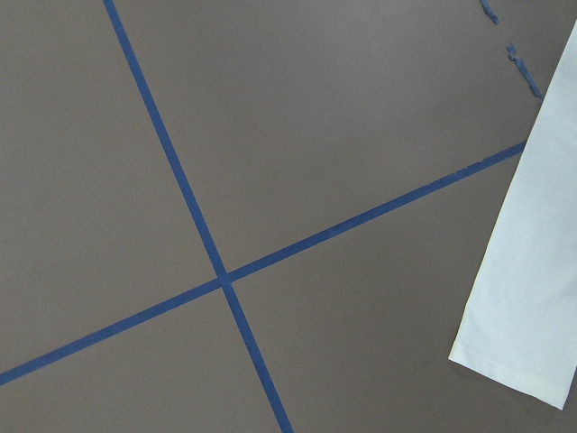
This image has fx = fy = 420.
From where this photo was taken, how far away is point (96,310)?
16.0 inches.
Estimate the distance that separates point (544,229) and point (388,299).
7.3 inches.
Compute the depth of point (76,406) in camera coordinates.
15.3 inches.
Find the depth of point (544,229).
17.5 inches.
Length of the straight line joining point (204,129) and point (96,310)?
8.4 inches.
